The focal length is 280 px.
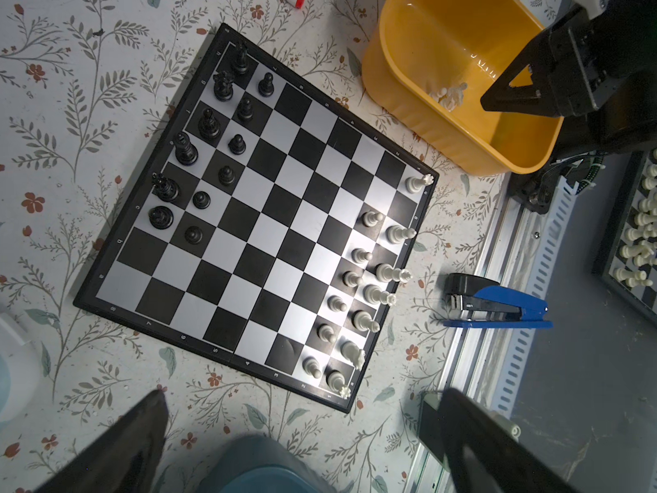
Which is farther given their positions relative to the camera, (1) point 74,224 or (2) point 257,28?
(2) point 257,28

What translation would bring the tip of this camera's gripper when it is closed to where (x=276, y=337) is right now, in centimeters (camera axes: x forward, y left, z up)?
(18.3, 4.4, -3.5)

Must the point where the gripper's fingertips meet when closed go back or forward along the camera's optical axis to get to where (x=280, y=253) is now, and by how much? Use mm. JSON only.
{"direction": "forward", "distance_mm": 186}

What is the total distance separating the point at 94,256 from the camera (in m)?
0.233

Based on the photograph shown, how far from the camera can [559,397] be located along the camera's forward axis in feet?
1.440

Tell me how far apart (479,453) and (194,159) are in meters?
0.266

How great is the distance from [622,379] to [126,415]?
687 millimetres

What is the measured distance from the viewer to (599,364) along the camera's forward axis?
471 millimetres

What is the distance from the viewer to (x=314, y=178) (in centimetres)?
29.4

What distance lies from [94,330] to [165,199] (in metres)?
0.129

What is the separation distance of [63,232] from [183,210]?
0.105m

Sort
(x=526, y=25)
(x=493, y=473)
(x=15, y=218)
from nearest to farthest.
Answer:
(x=493, y=473), (x=15, y=218), (x=526, y=25)

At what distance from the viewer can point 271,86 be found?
0.891ft

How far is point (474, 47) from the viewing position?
0.384 metres

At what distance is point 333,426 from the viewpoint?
0.314 meters

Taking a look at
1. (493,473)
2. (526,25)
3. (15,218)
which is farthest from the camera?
(526,25)

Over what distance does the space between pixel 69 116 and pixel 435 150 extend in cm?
39.6

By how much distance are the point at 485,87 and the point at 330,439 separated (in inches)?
18.28

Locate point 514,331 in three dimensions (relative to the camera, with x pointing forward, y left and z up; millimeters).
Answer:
(413, -256, -111)

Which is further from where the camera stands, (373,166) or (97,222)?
(373,166)

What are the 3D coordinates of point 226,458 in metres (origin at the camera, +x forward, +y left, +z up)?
(0.258, 0.099, -0.191)

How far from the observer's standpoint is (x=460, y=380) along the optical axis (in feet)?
1.244

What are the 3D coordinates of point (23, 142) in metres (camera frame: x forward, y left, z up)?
(0.215, 0.265, 0.085)

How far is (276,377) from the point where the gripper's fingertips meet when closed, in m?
0.201

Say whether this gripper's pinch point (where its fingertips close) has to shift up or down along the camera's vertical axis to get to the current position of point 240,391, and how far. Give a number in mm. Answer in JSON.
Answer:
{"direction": "down", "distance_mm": 89}

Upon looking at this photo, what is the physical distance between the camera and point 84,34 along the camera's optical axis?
233mm
